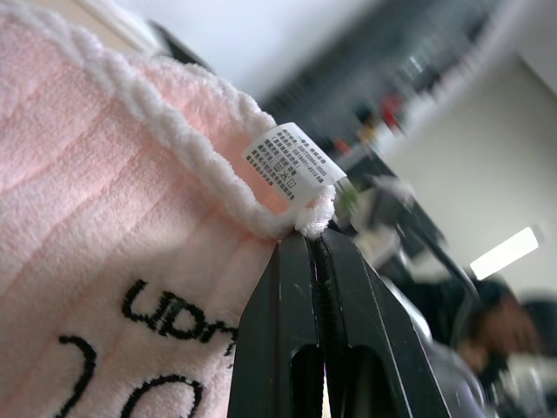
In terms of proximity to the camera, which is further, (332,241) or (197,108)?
(197,108)

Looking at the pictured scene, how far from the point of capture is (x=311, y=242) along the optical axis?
8.5 centimetres

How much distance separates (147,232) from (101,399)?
42 millimetres

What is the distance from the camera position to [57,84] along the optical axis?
0.09 metres

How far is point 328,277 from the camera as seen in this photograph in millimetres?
73

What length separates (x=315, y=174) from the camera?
0.328ft

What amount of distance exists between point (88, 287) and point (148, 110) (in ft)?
0.16

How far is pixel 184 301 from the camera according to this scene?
0.299 ft

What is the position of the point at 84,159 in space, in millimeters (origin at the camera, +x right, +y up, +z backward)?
(-51, 13, -88)

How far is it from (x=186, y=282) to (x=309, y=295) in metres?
0.04

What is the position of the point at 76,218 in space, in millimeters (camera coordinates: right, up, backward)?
(-52, -2, -86)

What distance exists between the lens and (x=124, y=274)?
0.09 metres

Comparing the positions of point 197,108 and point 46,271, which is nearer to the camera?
point 46,271

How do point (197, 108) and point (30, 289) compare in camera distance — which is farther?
point (197, 108)

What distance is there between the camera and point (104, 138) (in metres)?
0.09

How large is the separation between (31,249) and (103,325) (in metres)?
0.03

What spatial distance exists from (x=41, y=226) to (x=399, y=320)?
84 mm

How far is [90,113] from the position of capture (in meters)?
0.09

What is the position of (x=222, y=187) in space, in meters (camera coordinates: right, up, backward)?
(-0.016, 0.006, -0.097)

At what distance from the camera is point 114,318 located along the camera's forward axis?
8.6 cm

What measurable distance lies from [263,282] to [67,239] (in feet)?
0.17
